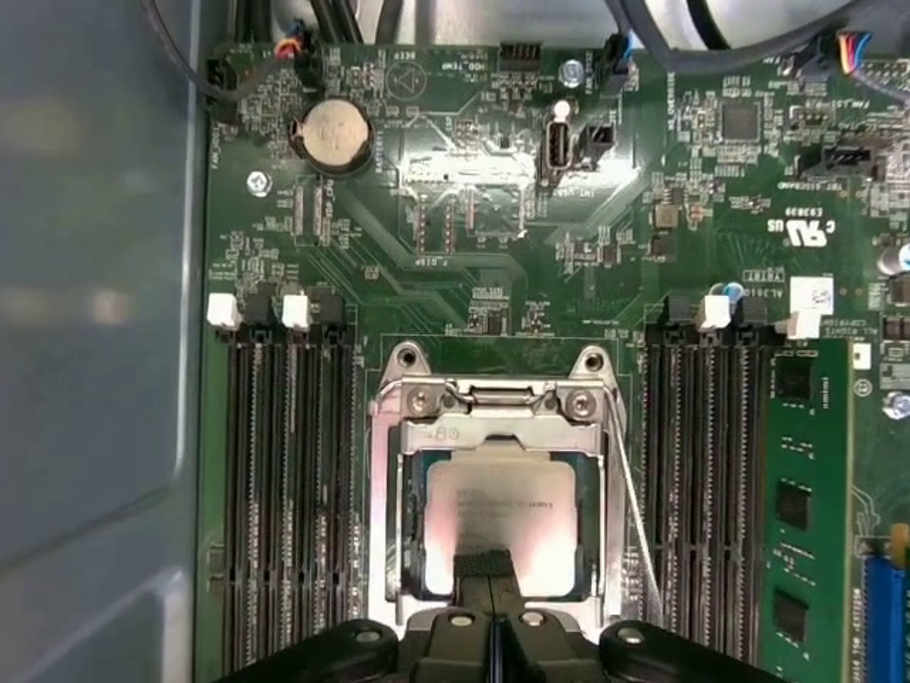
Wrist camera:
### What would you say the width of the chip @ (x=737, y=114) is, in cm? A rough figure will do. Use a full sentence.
Side to side, the width of the chip @ (x=737, y=114) is about 1 cm.

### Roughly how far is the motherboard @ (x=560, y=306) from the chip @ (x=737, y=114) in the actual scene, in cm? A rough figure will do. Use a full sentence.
The vector from the motherboard @ (x=560, y=306) to the chip @ (x=737, y=114) has a length of 8 cm.

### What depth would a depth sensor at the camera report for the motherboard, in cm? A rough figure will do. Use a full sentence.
From the viewpoint of this photo, the motherboard is 17 cm away.

